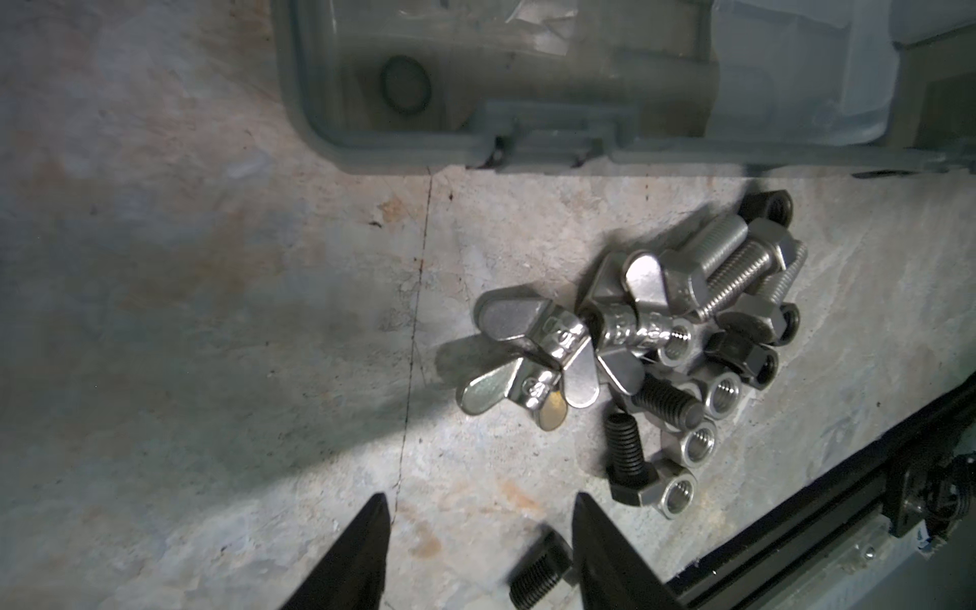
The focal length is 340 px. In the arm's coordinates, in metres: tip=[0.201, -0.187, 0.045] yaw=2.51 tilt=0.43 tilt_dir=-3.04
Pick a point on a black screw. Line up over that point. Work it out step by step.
Black screw: pixel (537, 579)
Spot straight below the gripper: (442, 433)
Error right in the picture ≈ 0.039 m
Error up in the picture ≈ -0.067 m
Picture right, in the arm's axes = (cos(yaw), sin(yaw)) = (cos(2.51), sin(2.51)) = (-0.807, 0.590)
Picture up, in the arm's axes = (-sin(yaw), cos(yaw)) = (-0.590, -0.807)
Move = error right × picture right + error up × picture up = 0.039 × (-0.807, 0.590) + (-0.067) × (-0.590, -0.807) = (0.008, 0.077) m
Goal = tip + move = (0.201, -0.187) + (0.008, 0.077) = (0.209, -0.110) m
Length of the move = √(0.008² + 0.077²) = 0.077 m
Lined up before moving (within 0.02 m)? 0.077 ≥ 0.02, so no
